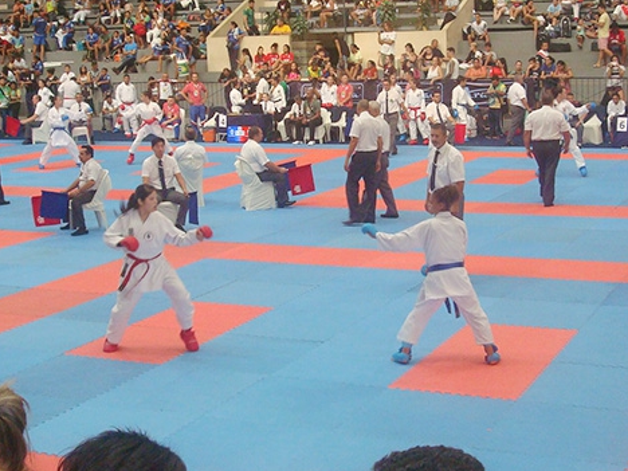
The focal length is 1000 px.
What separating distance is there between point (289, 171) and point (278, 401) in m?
9.31

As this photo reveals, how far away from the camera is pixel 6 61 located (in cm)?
3577

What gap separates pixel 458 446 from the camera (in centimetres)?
683

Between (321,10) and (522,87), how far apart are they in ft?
35.4

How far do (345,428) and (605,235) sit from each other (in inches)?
299

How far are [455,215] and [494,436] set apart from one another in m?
2.48

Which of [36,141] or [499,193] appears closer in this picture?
[499,193]

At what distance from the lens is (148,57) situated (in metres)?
34.1

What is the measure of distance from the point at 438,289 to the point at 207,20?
2799 cm

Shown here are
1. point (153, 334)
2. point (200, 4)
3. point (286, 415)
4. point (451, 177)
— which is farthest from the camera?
point (200, 4)

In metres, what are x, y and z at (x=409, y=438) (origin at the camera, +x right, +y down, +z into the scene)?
(0.68, 1.44, 7.12)

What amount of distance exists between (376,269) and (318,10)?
22.3 meters

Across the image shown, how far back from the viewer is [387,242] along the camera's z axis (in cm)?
856

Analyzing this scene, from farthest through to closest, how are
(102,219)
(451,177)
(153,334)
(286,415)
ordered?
(102,219)
(451,177)
(153,334)
(286,415)

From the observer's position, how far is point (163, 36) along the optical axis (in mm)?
33792

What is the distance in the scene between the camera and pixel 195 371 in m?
8.91

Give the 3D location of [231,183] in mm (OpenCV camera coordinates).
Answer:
(-1643, -1047, 20157)

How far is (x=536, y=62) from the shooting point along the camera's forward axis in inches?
1042

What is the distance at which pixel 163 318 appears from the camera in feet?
35.1

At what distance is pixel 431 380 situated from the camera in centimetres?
834

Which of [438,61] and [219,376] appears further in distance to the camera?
[438,61]

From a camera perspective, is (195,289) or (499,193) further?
(499,193)

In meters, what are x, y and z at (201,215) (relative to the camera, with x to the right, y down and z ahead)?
(-1.85, -0.34, 16.78)
